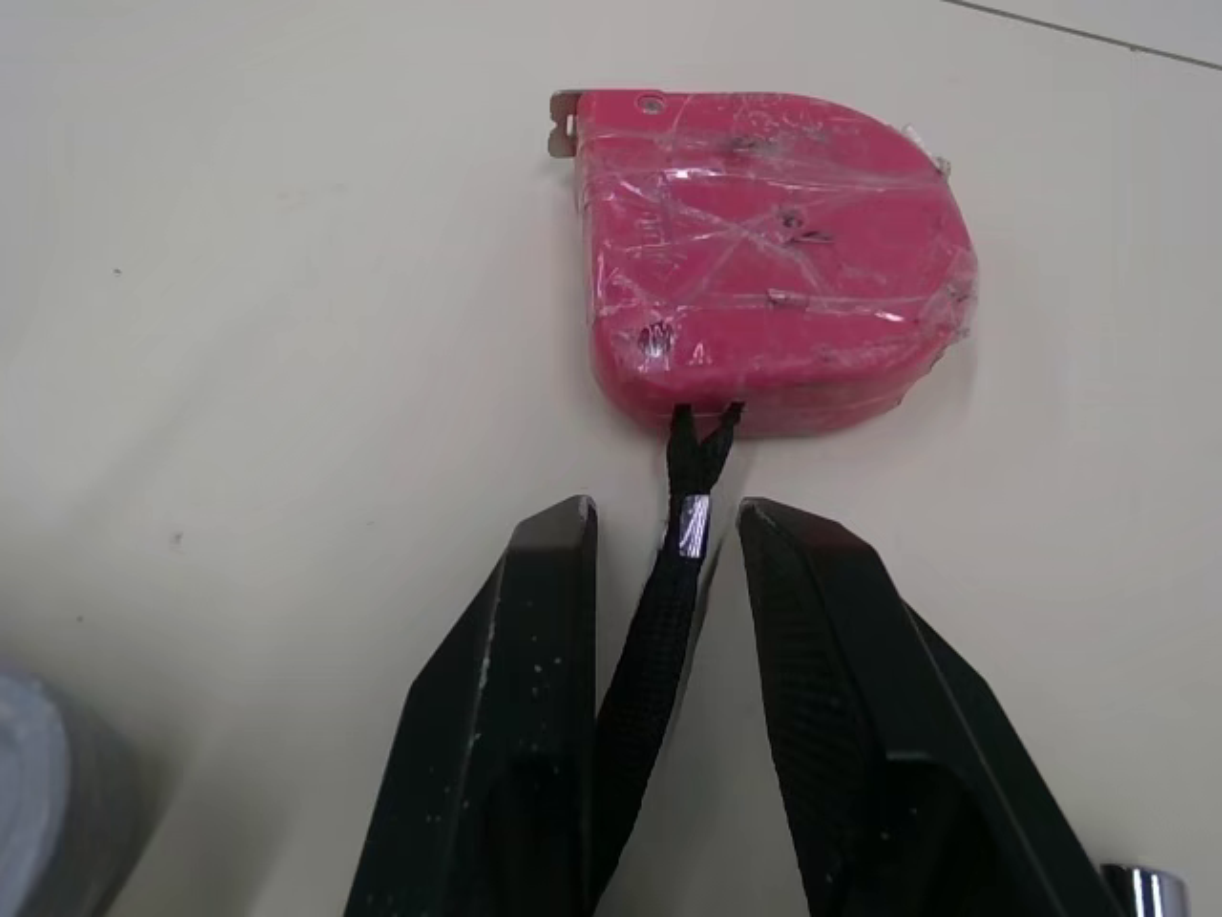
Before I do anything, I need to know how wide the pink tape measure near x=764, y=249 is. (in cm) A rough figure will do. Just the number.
6

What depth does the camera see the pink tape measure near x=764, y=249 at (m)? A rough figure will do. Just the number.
0.11

